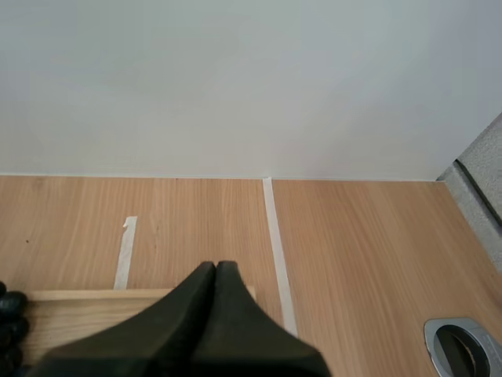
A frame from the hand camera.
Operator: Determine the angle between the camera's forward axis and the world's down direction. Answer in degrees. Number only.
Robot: 38
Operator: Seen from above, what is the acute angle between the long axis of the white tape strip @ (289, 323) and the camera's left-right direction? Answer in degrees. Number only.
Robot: 85
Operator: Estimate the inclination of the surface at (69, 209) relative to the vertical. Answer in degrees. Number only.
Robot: 90
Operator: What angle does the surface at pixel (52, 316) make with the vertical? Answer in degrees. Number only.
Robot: 87
